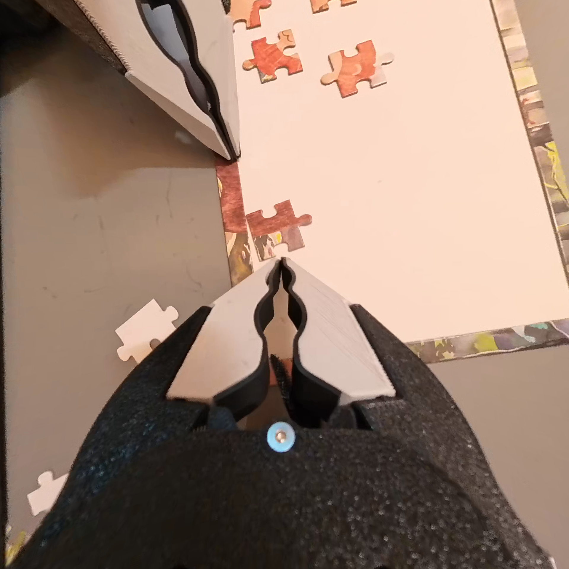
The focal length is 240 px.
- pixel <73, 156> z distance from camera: 17.8 cm
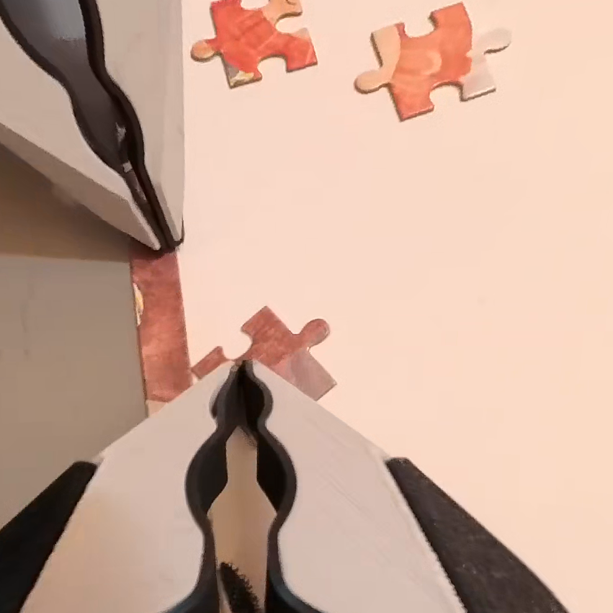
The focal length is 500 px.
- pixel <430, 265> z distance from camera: 16.9 cm
